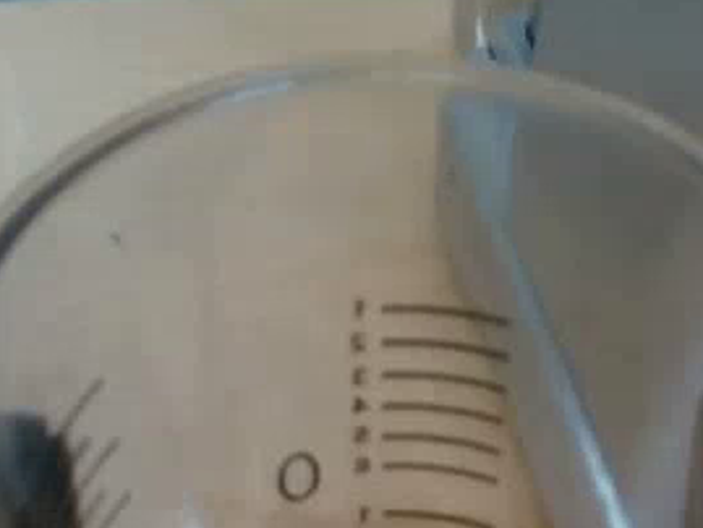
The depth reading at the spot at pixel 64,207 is 0.101 meters.
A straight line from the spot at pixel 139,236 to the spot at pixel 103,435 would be 0.014 meters long.
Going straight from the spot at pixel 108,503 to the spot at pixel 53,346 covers 0.016 meters.
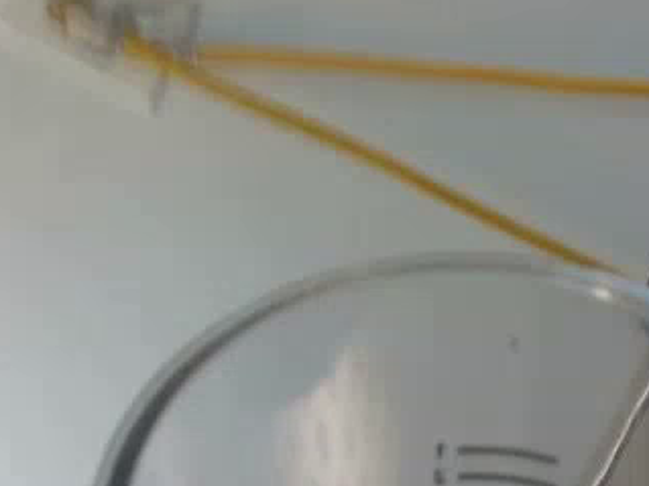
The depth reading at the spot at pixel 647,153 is 0.933 meters.
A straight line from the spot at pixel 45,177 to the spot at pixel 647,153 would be 0.440 meters long.
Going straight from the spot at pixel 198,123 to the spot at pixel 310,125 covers 0.076 meters.
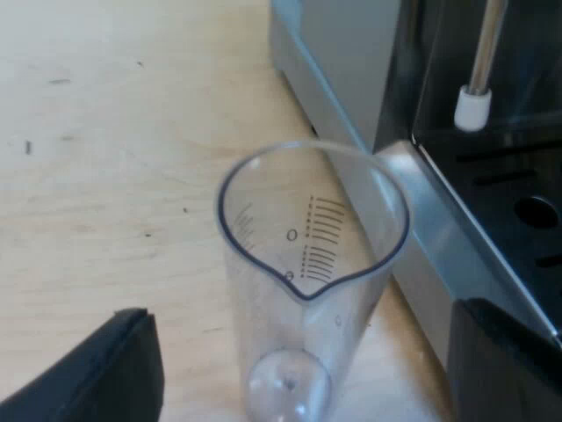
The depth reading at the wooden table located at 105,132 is 0.328 meters.
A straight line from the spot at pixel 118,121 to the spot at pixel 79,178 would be 0.053 meters long.
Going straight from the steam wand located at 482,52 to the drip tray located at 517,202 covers 0.068 meters.
